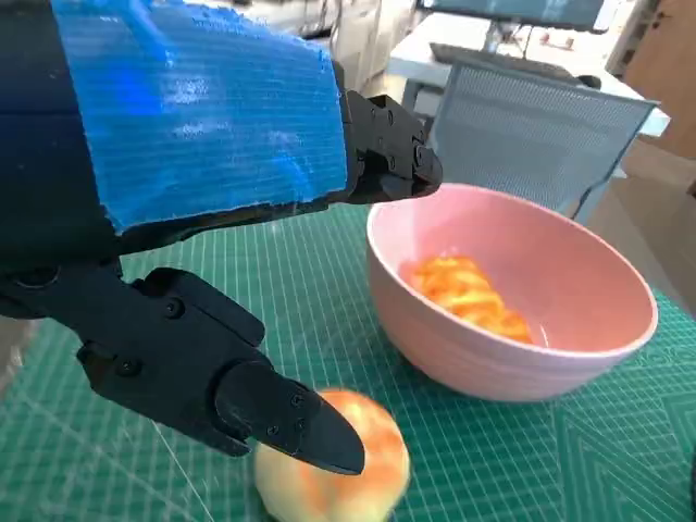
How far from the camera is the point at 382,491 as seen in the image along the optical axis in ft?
0.657

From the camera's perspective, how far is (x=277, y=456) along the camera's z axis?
20.3 centimetres

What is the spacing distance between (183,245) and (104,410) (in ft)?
0.577

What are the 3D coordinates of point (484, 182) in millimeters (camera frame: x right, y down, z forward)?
(339, -201, 1048)

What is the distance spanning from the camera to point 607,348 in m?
0.286

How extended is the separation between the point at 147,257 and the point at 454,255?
0.894ft

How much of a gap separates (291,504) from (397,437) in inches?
2.44

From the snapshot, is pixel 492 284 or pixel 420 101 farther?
pixel 420 101

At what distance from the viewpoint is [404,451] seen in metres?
0.221

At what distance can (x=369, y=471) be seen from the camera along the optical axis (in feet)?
0.658

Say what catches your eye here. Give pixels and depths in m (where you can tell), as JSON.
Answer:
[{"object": "bowl", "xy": [480, 371]}, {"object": "bun", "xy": [350, 496], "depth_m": 0.194}]

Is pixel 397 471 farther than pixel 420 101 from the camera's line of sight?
No

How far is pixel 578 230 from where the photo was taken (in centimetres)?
34.6

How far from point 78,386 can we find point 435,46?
1.221m

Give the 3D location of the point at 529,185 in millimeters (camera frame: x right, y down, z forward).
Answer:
(449, -193, 1046)

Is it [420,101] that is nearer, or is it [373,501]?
[373,501]

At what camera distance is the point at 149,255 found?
0.374m

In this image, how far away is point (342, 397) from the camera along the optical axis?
0.751 ft
